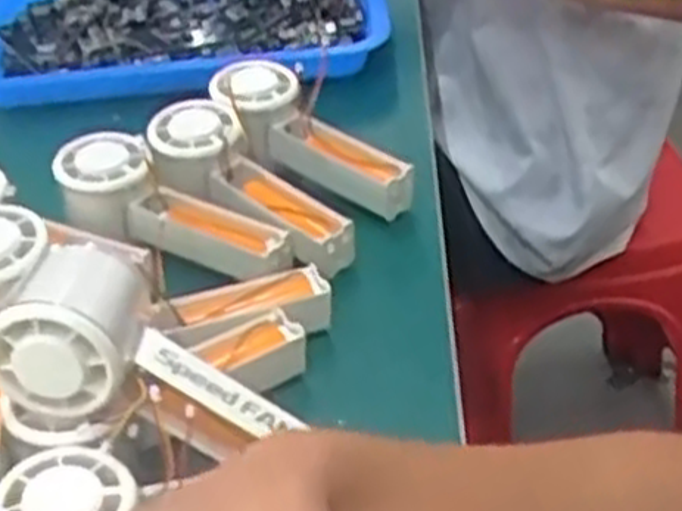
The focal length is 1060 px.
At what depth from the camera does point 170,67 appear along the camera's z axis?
80.4 centimetres

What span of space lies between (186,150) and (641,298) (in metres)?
0.625

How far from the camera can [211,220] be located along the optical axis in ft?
2.023

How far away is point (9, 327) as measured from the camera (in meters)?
0.428

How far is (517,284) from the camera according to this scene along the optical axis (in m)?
1.050

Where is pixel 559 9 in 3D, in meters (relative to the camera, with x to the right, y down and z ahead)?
(0.183, -0.206, 0.898)

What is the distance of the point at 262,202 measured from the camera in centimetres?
63.5

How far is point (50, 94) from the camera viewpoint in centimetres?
79.8

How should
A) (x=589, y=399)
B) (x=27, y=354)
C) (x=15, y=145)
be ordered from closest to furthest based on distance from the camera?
(x=27, y=354) → (x=15, y=145) → (x=589, y=399)

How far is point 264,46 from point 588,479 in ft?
1.776

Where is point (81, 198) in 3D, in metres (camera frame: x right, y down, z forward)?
(-0.150, -0.033, 0.614)

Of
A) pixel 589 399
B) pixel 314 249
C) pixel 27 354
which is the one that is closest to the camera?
pixel 27 354

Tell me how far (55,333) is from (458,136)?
62.4cm

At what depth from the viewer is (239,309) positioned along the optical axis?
1.793 feet

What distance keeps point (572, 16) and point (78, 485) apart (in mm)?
635

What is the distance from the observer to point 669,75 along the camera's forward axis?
36.90 inches

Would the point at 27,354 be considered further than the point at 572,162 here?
No

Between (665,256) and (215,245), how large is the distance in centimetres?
62.7

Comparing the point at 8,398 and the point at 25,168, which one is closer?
the point at 8,398

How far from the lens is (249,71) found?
68.8cm

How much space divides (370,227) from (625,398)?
994 mm

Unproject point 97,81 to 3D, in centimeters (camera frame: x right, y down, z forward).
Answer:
(-18.1, -12.9, 79.4)

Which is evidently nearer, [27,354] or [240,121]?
[27,354]
